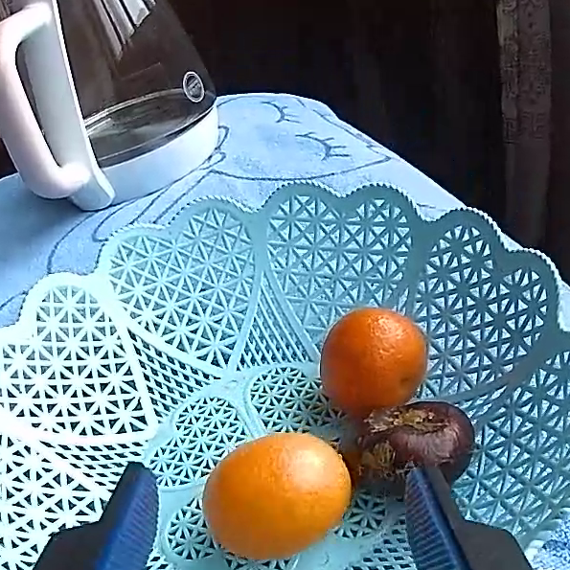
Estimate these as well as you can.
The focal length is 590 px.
Which way should a wrist camera swing, right or left, to re-center its view from the dark fruit at pixel [391, 443] to the small orange fruit at pixel [274, 494]?
Answer: Left
If a laser pointer held at the small orange fruit at pixel [274, 494] put its dot on the dark fruit at pixel [391, 443], in which direction across the image was it shining, left or right?
Answer: Right
